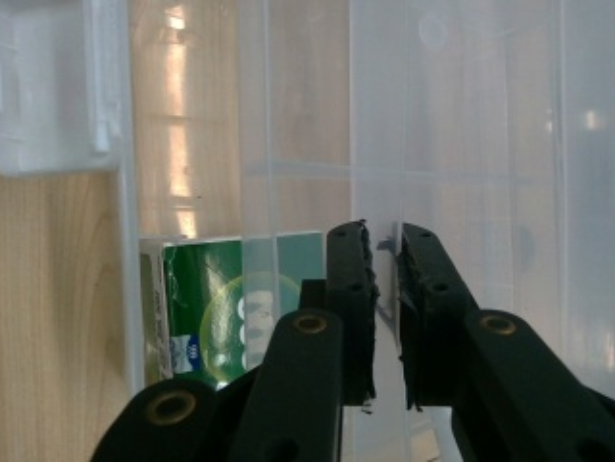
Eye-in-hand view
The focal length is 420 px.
1. Estimate how far from the lens the green packet at pixel 214,308 is. Answer in cm. Leave out the unit.
17.9
2. Nearer to camera: pixel 66,264, or pixel 218,64?
pixel 66,264
3. How far into the scene is pixel 229,118, counting from the camera (cm)? Leave out the unit.
26.8
4. Of pixel 221,29 and pixel 346,310, which is a longer way from the camera?
pixel 221,29
5. what is distance between pixel 218,64 and the green packet at pixel 214,308
Answer in cm. Leave out the unit.
16.3
6. Does pixel 225,91 appear closer to the camera than pixel 83,243 in this picture?
no
